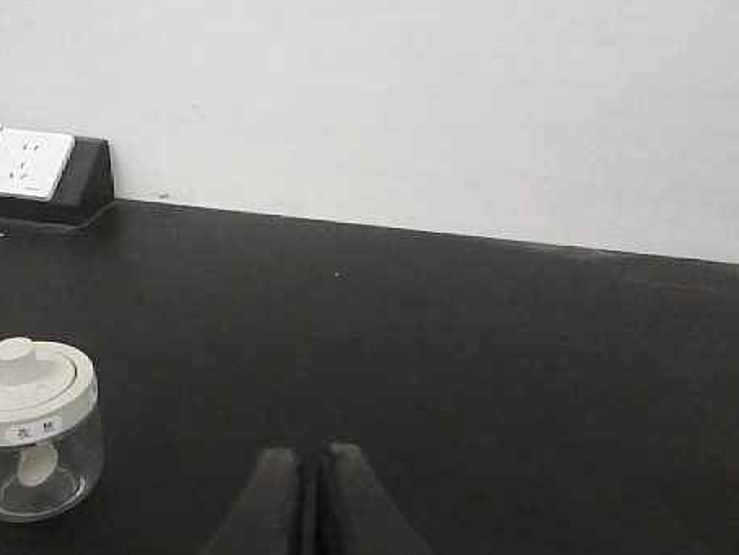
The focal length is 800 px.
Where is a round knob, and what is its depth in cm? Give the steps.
Pixel: (13, 355)
Edges: (10, 338), (19, 383)
Size in pixels = √((19 - 10)² + (383 - 338)²) = 46 px
Actual size ≈ 2.6 cm
Depth = focal length · actual size / size in pixels = 800 · 2.6 / 46 = 45.2 cm
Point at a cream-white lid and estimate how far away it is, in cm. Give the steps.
Pixel: (21, 393)
Edges: (13, 339), (26, 443)
Size in pixels = √((26 - 13)² + (443 - 339)²) = 105 px
Actual size ≈ 5.9 cm
Depth = focal length · actual size / size in pixels = 800 · 5.9 / 105 = 45.0 cm
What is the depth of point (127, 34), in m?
0.837
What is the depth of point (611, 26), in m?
0.740
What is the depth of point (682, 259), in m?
0.823
